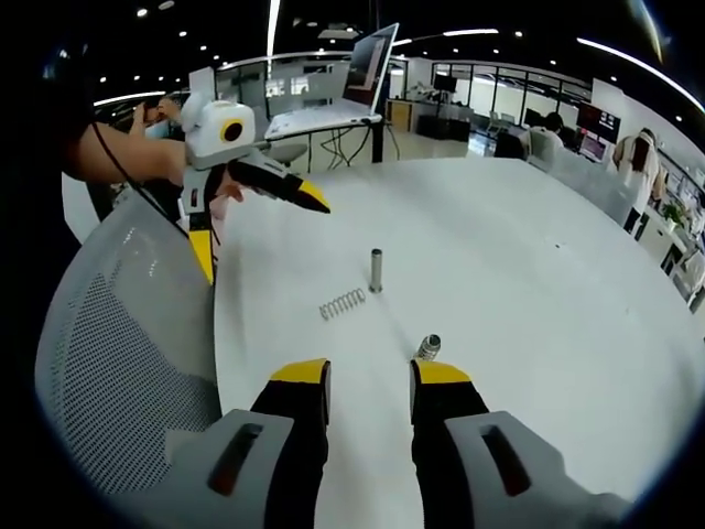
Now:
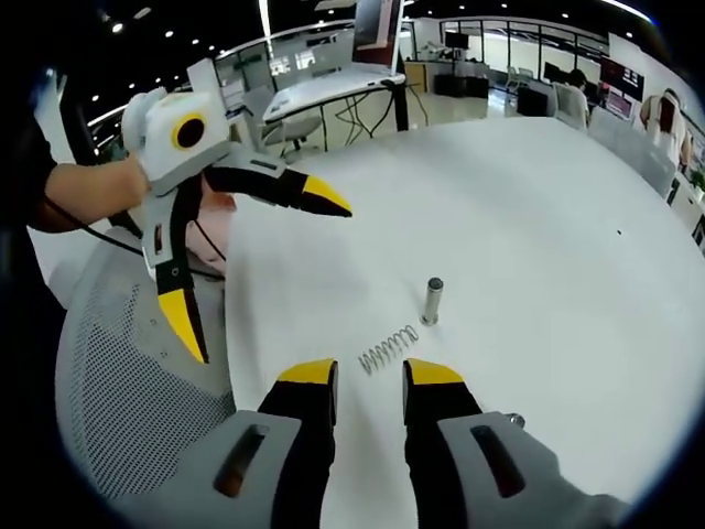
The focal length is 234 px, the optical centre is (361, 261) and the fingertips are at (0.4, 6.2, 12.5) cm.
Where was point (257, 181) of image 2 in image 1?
[267, 178]
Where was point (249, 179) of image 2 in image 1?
[261, 175]
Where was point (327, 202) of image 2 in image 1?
[314, 200]
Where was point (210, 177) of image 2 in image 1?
[232, 170]
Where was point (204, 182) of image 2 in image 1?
[226, 172]
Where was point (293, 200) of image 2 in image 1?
[290, 196]
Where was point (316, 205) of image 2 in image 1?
[306, 202]
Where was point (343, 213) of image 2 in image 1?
[324, 210]
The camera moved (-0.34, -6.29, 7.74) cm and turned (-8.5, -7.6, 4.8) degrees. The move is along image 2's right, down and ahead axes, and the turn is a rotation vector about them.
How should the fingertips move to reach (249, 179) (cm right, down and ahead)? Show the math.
In image 1: (261, 175)
Lens distortion: too large to triangulate
Depth ≈ 16.3 cm
Right of the camera ≈ -8.9 cm
Down from the camera ≈ -6.6 cm
From the fingertips = (right, down, depth) − fingertips = (-8.9, -6.6, 16.3) − (0.4, 6.2, 12.5) = (-9.3, -12.8, 3.8) cm
Between the fingers? no
